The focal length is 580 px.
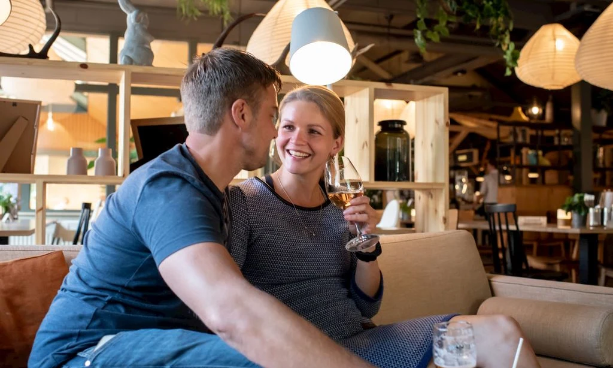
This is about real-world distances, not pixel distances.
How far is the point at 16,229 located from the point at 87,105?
4.32m

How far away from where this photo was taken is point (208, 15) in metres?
8.08

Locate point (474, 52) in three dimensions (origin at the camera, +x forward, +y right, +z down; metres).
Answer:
(8.91, 2.58, -2.02)

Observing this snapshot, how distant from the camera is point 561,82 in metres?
5.12

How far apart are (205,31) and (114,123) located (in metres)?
1.82

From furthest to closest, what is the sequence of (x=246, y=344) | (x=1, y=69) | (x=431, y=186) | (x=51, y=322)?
(x=431, y=186)
(x=1, y=69)
(x=51, y=322)
(x=246, y=344)

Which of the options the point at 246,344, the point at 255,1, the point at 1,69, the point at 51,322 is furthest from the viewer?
the point at 255,1

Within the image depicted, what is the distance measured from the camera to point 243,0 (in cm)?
768

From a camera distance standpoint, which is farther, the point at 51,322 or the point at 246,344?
the point at 51,322

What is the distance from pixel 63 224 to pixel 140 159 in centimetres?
612

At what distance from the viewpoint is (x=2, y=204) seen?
20.4 feet

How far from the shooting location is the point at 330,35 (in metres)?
2.38

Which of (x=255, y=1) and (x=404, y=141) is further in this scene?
(x=255, y=1)

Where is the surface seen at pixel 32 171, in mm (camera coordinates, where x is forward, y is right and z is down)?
(2721, -1288, -58)

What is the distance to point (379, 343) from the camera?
1.77 metres

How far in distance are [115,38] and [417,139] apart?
5918 mm

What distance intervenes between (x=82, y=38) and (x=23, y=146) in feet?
19.4

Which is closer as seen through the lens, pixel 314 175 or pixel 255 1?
pixel 314 175

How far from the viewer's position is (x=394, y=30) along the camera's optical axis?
339 inches

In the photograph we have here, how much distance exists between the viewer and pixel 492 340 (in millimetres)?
1695

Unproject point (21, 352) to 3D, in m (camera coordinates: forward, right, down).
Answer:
(1.77, -0.87, 0.51)

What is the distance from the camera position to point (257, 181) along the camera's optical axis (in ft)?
6.43

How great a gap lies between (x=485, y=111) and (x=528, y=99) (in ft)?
3.41
